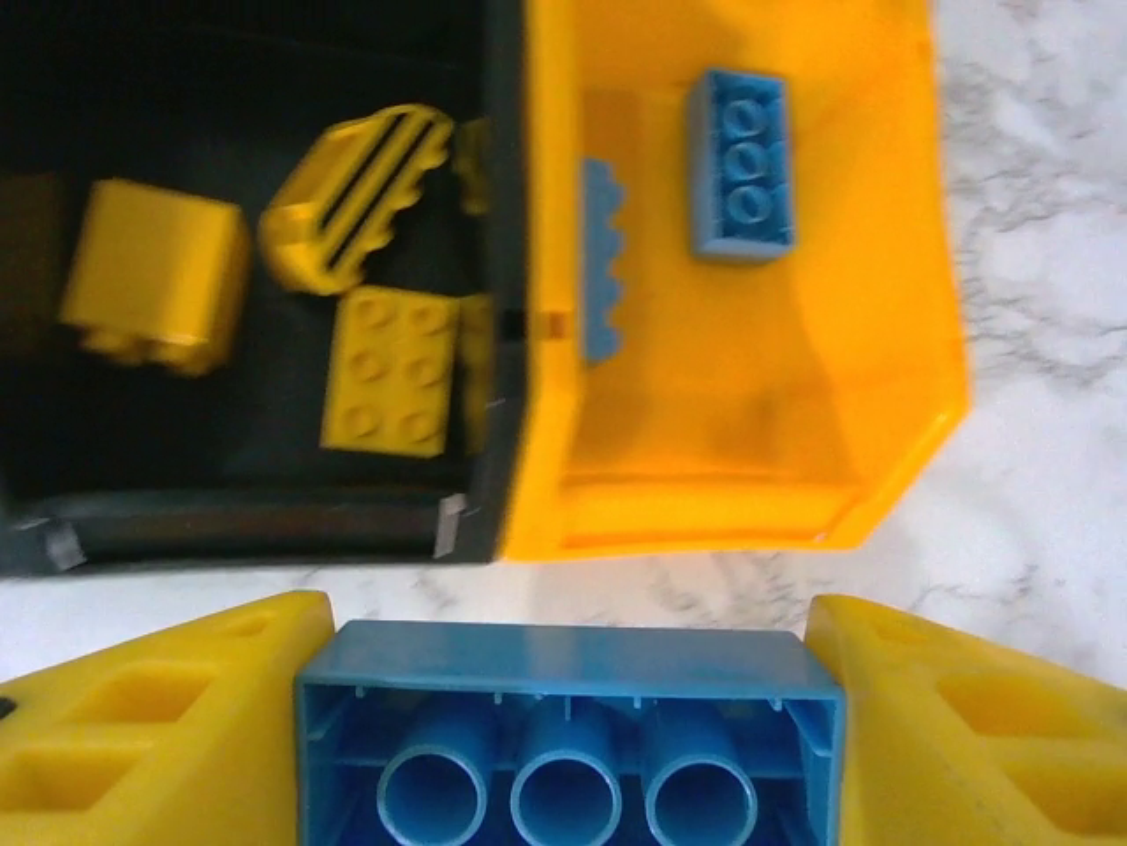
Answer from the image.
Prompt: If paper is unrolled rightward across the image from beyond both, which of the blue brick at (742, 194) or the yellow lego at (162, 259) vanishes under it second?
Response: the blue brick

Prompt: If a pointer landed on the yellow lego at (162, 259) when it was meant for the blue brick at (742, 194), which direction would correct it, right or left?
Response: right

